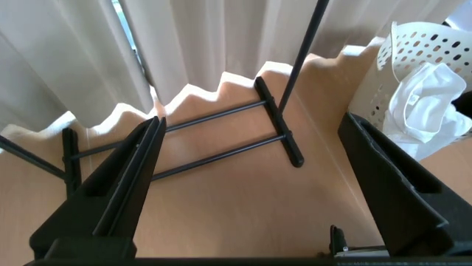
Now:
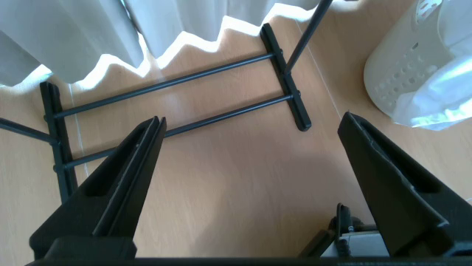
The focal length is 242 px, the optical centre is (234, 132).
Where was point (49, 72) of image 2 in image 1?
[72, 118]
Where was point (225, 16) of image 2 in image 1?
[224, 72]
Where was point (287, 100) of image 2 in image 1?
[281, 139]
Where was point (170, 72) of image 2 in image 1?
[176, 118]
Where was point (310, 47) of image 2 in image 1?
[299, 97]
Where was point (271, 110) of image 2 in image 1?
[267, 149]
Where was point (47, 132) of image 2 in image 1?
[63, 170]
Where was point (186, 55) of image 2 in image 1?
[190, 103]
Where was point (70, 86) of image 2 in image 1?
[87, 130]
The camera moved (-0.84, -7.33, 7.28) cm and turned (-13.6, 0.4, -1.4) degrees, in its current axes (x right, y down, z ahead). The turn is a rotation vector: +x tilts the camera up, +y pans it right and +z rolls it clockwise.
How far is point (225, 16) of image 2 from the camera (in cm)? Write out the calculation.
In image 1: (224, 72)
Lens distortion: small
Without the rotation = (224, 72) rotated by (13.6, -0.4, 1.4) degrees = (224, 6)
Parallax in y = 6 - 16 = -10 px
Pixels from centre = 6 - 132 = -126 px
Depth = (focal length × move down - pixels from centre × move ahead) / parallax = (242 × (-7.33) - (-126) × 7.28) / (-10) = (-1773.86 - (-917.28)) / (-10) = -856.58 / (-10) = 85.7 cm
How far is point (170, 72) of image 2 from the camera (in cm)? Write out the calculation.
In image 1: (176, 118)
Lens distortion: small
Without the rotation = (176, 118) rotated by (13.6, -0.4, 1.4) degrees = (173, 57)
Parallax in y = 57 - 72 = -15 px
Pixels from centre = 57 - 132 = -75 px
Depth = (focal length × move down - pixels from centre × move ahead) / parallax = (242 × (-7.33) - (-75) × 7.28) / (-15) = (-1773.86 - (-546)) / (-15) = -1227.86 / (-15) = 81.9 cm
